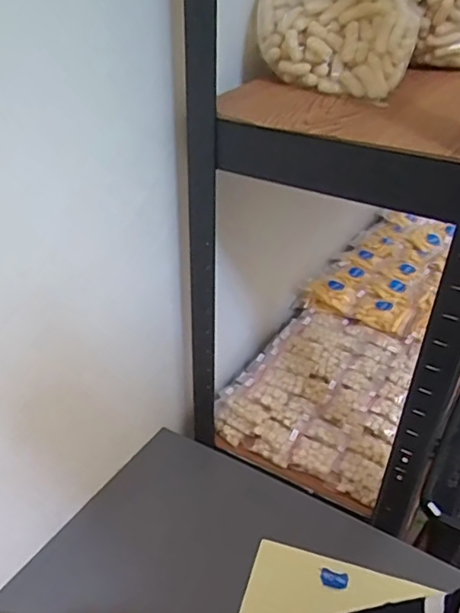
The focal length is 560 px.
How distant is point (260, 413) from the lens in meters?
0.738

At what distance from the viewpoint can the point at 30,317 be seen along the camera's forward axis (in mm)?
562

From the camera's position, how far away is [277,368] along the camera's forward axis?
0.820 metres

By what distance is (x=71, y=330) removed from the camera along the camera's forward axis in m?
0.586

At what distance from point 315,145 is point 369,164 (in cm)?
4.8

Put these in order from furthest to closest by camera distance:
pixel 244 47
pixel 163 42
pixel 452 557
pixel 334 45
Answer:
1. pixel 452 557
2. pixel 244 47
3. pixel 334 45
4. pixel 163 42

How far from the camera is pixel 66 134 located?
0.526 m

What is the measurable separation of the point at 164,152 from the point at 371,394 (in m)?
0.444

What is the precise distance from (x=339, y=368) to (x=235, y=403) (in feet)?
0.614

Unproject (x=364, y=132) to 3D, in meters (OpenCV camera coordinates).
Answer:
(0.110, -0.142, 0.467)

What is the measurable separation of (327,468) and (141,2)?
53.7cm

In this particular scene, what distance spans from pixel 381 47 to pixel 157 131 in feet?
0.718

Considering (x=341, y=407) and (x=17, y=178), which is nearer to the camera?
(x=17, y=178)

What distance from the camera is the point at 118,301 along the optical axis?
620mm

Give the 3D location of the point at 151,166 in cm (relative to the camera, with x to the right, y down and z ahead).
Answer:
(-7.7, -13.8, 55.7)

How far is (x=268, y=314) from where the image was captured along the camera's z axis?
3.256 feet

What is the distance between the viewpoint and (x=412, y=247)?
1077mm

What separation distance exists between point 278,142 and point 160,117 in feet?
0.392

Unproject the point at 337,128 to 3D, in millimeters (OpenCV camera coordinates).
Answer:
(89, -148, 475)

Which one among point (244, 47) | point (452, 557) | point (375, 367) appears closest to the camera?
point (244, 47)

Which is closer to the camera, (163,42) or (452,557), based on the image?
(163,42)

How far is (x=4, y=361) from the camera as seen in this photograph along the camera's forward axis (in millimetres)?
548

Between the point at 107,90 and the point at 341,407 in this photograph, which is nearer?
the point at 107,90
